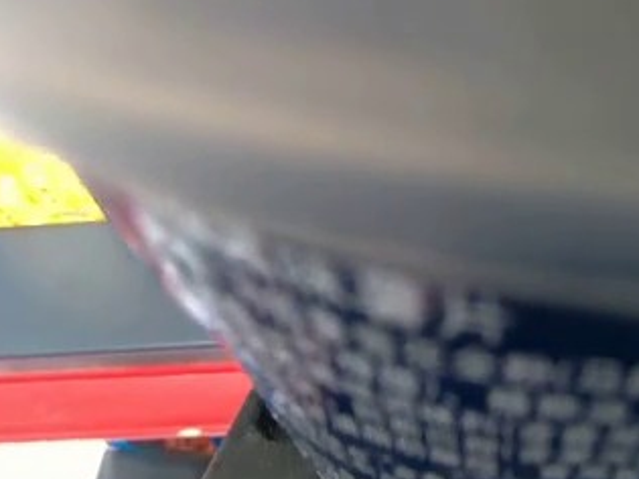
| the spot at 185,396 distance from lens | 35.4 cm |
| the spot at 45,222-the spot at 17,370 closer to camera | the spot at 17,370 |
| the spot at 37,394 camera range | 36.5 cm |
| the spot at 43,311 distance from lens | 38.2 cm |
